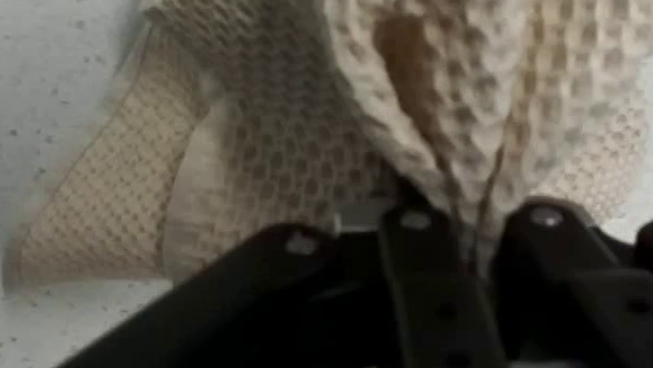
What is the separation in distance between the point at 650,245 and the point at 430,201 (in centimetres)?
3.4

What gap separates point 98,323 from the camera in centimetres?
30.7

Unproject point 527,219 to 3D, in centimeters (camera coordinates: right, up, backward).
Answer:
(3.2, -0.5, -13.4)

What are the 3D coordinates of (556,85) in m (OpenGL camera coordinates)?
(0.037, 0.016, -0.133)

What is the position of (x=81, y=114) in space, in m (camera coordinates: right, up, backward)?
(-0.081, 0.023, -0.265)

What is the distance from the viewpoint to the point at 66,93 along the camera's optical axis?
10.32 inches

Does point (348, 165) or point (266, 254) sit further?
point (348, 165)

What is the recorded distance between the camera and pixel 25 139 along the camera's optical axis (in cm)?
27.0

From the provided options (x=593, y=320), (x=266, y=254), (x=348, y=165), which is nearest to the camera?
(x=593, y=320)

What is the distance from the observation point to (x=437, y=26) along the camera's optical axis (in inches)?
5.01

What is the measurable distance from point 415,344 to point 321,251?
1.24 inches

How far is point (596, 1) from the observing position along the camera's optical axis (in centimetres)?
13.0

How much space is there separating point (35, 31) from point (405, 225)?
0.171 metres

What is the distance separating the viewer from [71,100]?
26.3 centimetres

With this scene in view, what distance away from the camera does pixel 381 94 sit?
133mm

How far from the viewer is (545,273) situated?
0.116m

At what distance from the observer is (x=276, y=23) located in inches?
6.05

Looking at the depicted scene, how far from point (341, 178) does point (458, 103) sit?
3.5cm

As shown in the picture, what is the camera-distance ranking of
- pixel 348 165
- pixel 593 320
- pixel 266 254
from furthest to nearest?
pixel 348 165, pixel 266 254, pixel 593 320

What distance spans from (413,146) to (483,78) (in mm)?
16

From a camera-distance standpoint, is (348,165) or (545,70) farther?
(348,165)
